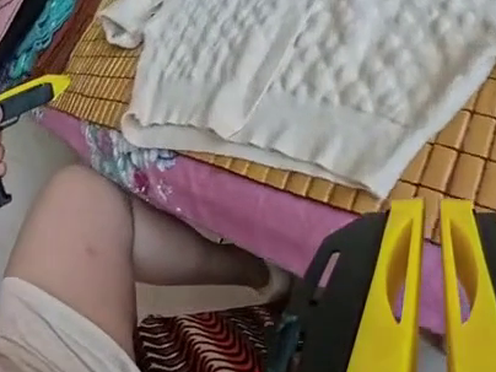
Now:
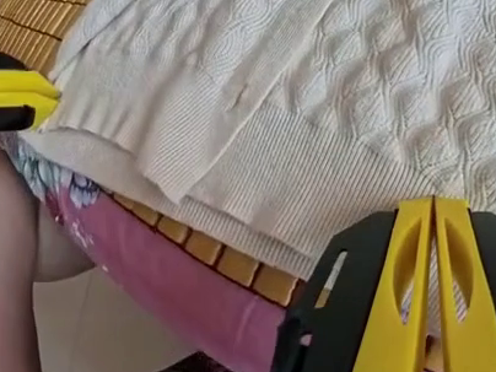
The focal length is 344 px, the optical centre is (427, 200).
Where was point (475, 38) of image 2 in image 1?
[379, 32]
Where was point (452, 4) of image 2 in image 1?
[364, 17]
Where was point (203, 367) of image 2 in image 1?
[247, 306]
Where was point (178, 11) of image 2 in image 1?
[218, 50]
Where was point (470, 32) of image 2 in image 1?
[376, 30]
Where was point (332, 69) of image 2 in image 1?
[302, 65]
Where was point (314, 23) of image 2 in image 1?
[291, 43]
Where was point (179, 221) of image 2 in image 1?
[227, 155]
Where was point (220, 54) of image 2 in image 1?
[244, 68]
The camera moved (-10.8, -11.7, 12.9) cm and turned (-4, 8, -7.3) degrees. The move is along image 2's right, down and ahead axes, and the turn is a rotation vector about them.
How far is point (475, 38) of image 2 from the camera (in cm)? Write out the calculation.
In image 1: (379, 32)
Lens distortion: too large to triangulate
Depth: about 20.6 cm
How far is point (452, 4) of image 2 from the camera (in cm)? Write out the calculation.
In image 1: (364, 17)
Lens distortion: too large to triangulate
Depth: about 20.7 cm
